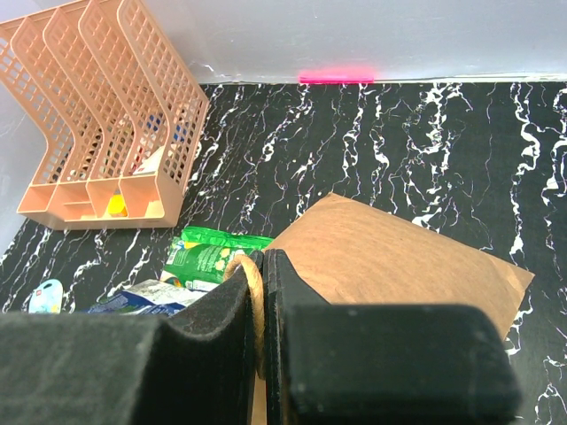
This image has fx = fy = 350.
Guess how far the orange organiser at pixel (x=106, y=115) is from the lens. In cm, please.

71.8

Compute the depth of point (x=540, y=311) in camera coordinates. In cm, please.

42.7

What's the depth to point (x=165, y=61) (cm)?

65.3

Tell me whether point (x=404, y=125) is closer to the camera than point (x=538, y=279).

nope

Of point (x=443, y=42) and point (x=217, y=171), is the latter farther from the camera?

yep

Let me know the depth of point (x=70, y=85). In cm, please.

72.2

